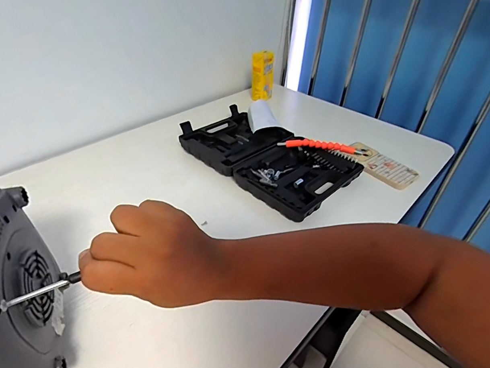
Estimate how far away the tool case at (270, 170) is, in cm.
65.9
